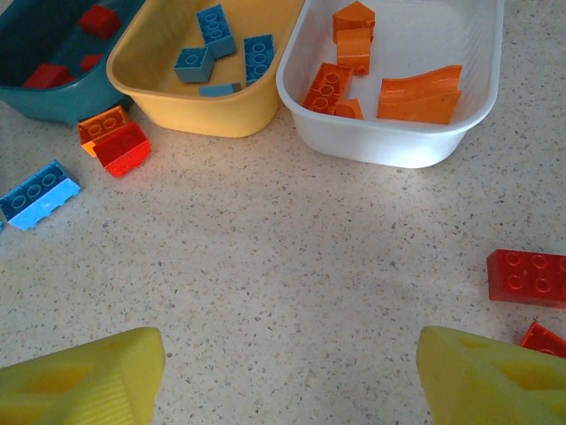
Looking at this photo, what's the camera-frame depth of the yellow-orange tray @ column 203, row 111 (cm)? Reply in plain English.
The distance between the lens and the yellow-orange tray @ column 203, row 111 is 29.2 cm.
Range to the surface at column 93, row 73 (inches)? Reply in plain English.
The surface at column 93, row 73 is at a depth of 12.3 in.
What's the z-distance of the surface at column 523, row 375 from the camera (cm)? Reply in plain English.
In camera coordinates, the surface at column 523, row 375 has a depth of 7.1 cm.
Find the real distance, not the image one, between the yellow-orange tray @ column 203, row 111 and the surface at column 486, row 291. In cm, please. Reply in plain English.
The straight-line distance between the yellow-orange tray @ column 203, row 111 and the surface at column 486, row 291 is 26.0 cm.
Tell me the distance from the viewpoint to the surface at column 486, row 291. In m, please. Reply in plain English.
The distance from the camera to the surface at column 486, row 291 is 0.245 m.
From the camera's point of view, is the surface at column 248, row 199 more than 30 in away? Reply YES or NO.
NO
